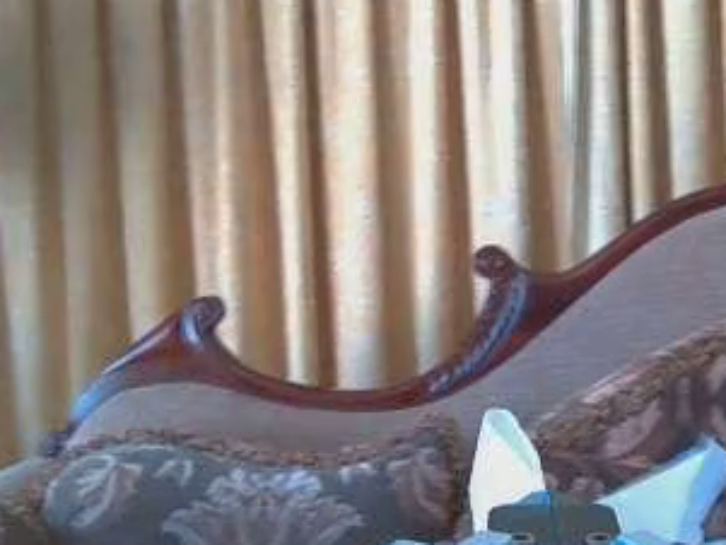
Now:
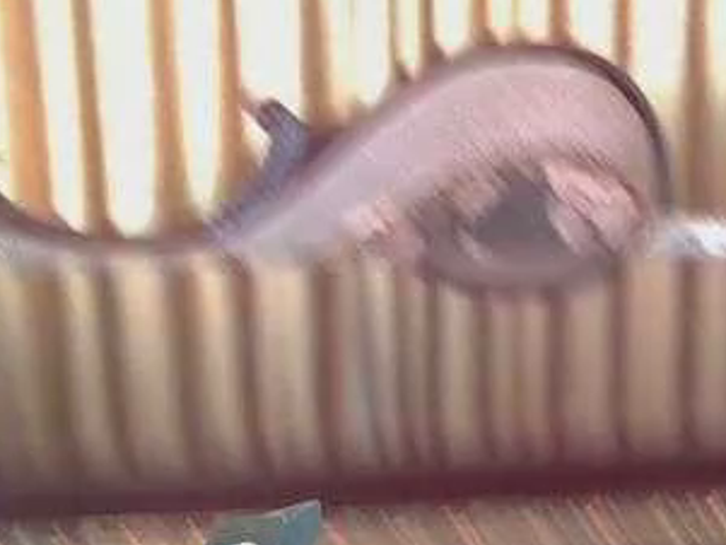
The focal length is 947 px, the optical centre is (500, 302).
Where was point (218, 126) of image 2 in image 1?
[440, 269]
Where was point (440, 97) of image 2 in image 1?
[675, 238]
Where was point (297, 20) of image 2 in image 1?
[522, 159]
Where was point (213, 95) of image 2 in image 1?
[436, 237]
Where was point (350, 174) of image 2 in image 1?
[579, 329]
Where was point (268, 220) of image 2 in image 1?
[487, 376]
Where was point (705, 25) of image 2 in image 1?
out of view
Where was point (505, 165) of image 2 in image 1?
out of view
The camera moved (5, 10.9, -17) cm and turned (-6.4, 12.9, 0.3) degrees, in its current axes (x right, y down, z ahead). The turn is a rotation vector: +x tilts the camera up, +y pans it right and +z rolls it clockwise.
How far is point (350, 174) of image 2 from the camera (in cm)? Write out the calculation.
Match in image 1: (579, 329)
Lens distortion: small
Corrected for the turn = (579, 329) rotated by (6.4, -12.9, -0.3) degrees = (364, 223)
Shift in y = 223 - 174 = 49 px
Pixels from centre = 223 - 302 = -79 px
Depth = (focal length * move down - pixels from centre * move ahead) / shift = (947 * 10.9 - (-79) * (-17)) / 49 = (10322.3 - 1343) / 49 = 8979.3 / 49 = 183.3 cm
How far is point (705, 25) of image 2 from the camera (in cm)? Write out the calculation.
Match in image 1: out of view, so can't triangulate
Depth by eye ≈ 247.7 cm
